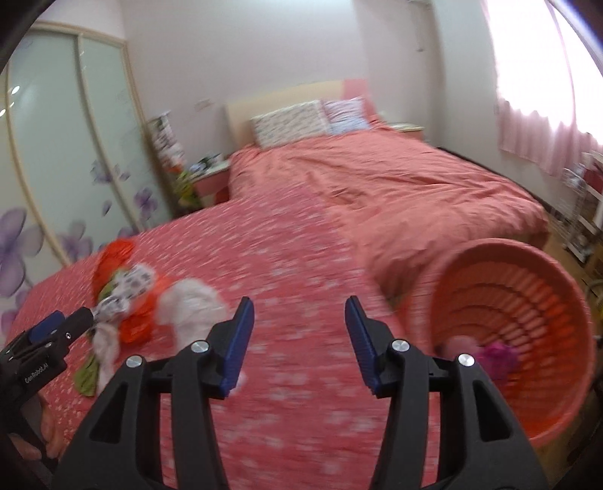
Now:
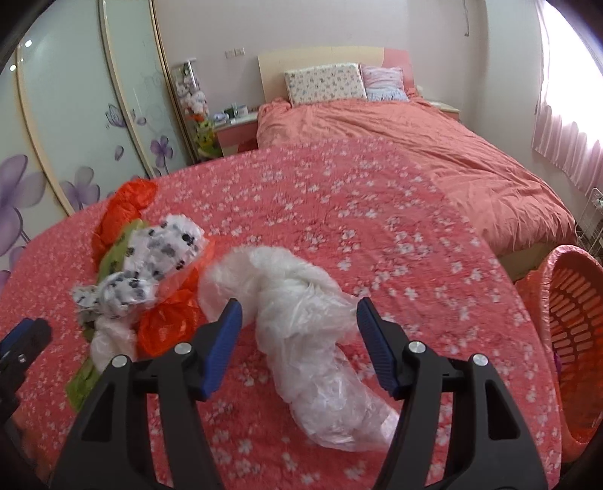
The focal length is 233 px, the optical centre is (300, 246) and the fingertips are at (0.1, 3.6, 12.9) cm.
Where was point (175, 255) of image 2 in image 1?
[139, 286]
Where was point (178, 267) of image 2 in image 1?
[141, 292]
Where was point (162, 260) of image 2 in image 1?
[133, 288]
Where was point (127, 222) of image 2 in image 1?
[115, 269]
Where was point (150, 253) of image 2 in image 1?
[127, 285]
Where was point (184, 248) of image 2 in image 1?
[143, 282]
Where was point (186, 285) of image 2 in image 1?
[147, 303]
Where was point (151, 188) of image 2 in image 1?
[131, 244]
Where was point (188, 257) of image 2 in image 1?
[146, 287]
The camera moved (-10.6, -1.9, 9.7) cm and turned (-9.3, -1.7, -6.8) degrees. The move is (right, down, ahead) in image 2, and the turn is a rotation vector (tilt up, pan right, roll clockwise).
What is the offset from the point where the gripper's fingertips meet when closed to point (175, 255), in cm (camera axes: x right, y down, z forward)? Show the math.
In image 1: (139, 286)
Lens distortion: too large to triangulate
Estimated depth ≈ 14.4 cm
Right of the camera ≈ -8.6 cm
Down from the camera ≈ 0.6 cm
From the fingertips = (right, down, depth) - fingertips = (-8.6, 0.6, 14.4) - (0.1, 3.6, 12.9) = (-8.7, -3.0, 1.5) cm
Is that point where the fingertips would close? no
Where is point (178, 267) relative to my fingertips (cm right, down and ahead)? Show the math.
In image 1: (141, 292)
Lens distortion: too large to triangulate
Estimated depth ≈ 14.5 cm
Right of the camera ≈ -8.5 cm
Down from the camera ≈ 1.4 cm
From the fingertips = (right, down, depth) - fingertips = (-8.5, 1.4, 14.5) - (0.1, 3.6, 12.9) = (-8.6, -2.2, 1.6) cm
Is that point where the fingertips would close? no
